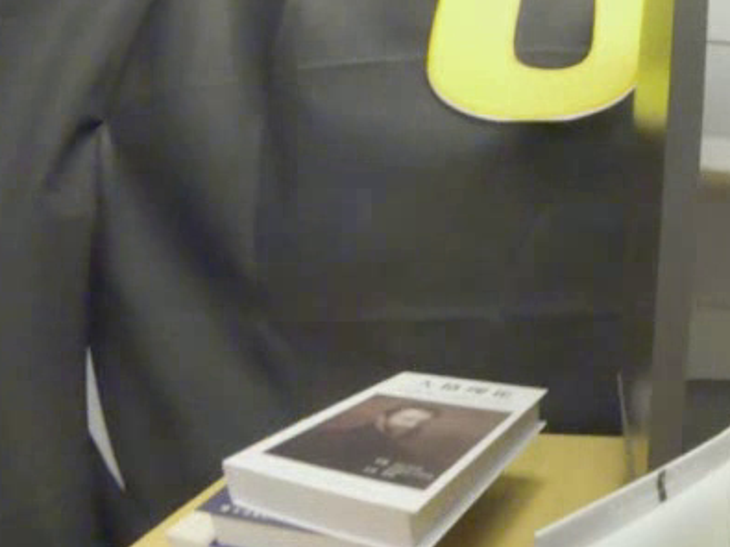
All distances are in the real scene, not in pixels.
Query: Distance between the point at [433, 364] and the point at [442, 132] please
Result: Roughly 26.3 centimeters.
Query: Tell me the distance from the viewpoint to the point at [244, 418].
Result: Roughly 65.2 centimeters.
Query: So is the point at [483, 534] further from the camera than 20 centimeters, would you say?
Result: Yes
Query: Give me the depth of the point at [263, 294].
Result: Approximately 66.1 centimeters.
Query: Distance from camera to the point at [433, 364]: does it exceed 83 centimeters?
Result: No
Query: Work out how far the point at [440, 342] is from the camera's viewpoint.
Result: Its depth is about 58.0 centimeters.
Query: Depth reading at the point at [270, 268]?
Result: I'd estimate 65.9 centimeters.
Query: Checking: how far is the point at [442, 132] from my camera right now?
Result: Around 58.7 centimeters.
